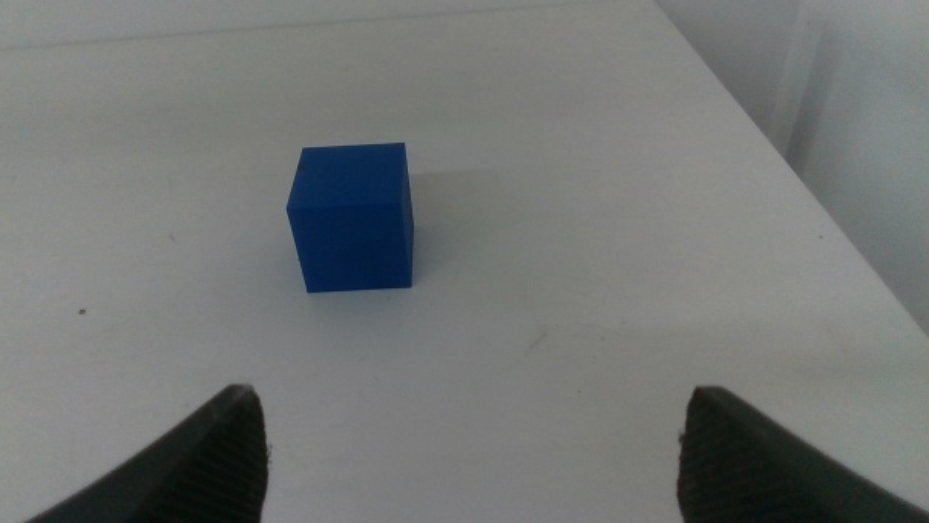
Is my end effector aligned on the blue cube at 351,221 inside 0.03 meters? nope
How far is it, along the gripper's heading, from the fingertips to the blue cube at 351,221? 0.189 meters
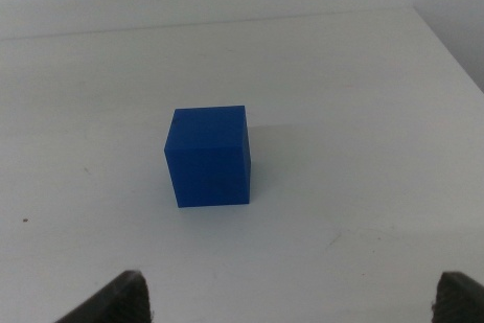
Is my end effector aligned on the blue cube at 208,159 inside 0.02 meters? nope
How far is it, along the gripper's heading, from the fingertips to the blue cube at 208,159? 0.190 meters
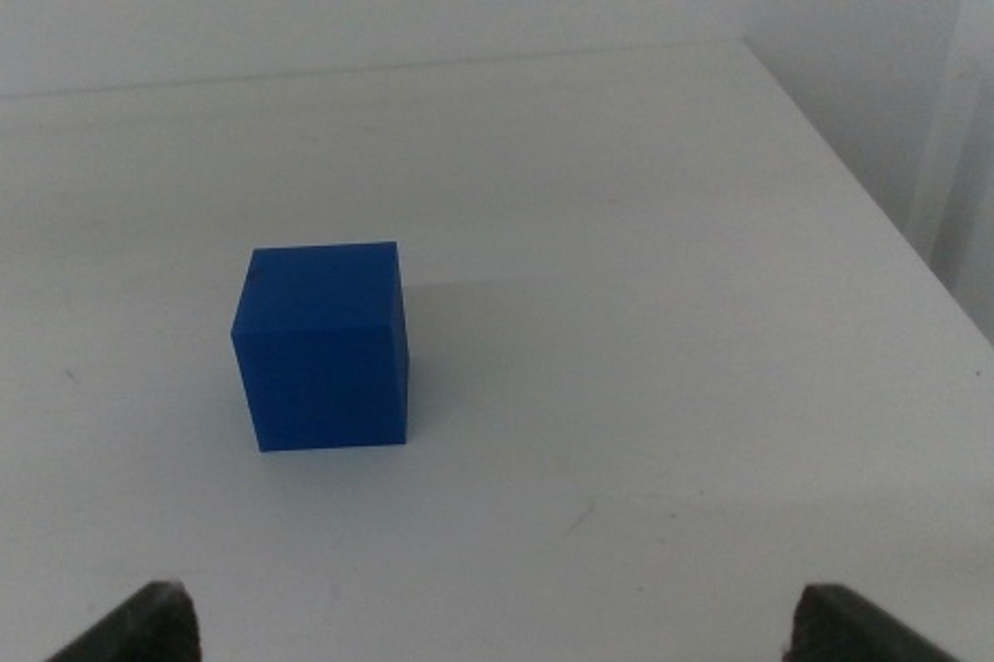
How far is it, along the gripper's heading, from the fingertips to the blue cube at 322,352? 0.190 meters
